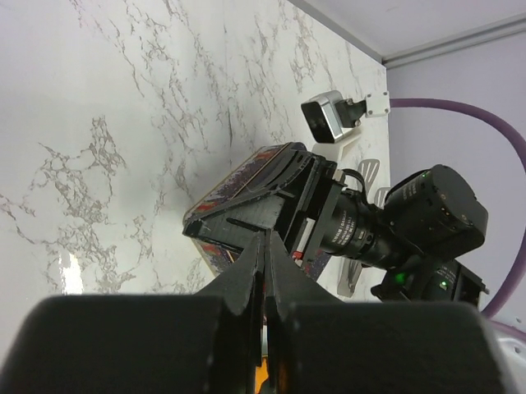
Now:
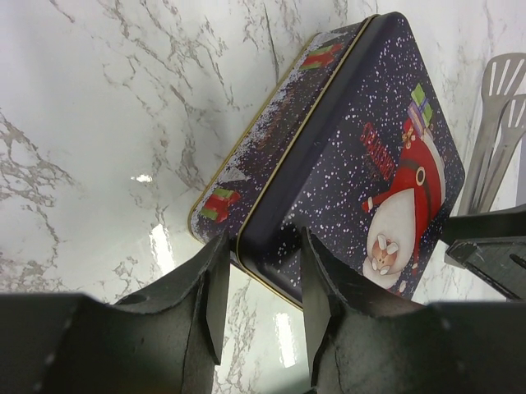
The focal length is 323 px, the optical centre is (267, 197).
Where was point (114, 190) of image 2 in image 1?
[143, 176]
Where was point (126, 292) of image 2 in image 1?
[136, 235]
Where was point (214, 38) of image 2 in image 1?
[202, 116]
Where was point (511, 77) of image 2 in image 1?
[371, 172]
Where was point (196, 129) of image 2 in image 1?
[187, 157]
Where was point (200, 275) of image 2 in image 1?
on the gripper
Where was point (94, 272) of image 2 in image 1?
[123, 217]
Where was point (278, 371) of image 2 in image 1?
hidden
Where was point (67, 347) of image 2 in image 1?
on the gripper
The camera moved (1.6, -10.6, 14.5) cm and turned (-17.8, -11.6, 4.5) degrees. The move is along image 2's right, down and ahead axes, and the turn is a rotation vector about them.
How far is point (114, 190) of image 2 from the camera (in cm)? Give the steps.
In image 1: (143, 176)
Lens distortion: small
Without the rotation = (143, 176) rotated by (17.8, 11.6, -4.5) degrees = (203, 81)
Disparity in y = 81 - 190 = -109 px
Pixels from centre = 81 - 197 = -116 px
Depth = (focal length × move down - pixels from centre × move ahead) / disparity = (323 × (-10.6) - (-116) × 14.5) / (-109) = (-3423.8 - (-1682)) / (-109) = -1741.8 / (-109) = 16.0 cm
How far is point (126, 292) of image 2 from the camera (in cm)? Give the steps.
In image 1: (136, 235)
Lens distortion: small
Without the rotation = (136, 235) rotated by (17.8, 11.6, -4.5) degrees = (206, 141)
Disparity in y = 141 - 292 = -151 px
Pixels from centre = 141 - 197 = -56 px
Depth = (focal length × move down - pixels from centre × move ahead) / disparity = (323 × (-10.6) - (-56) × 14.5) / (-151) = (-3423.8 - (-812)) / (-151) = -2611.8 / (-151) = 17.3 cm
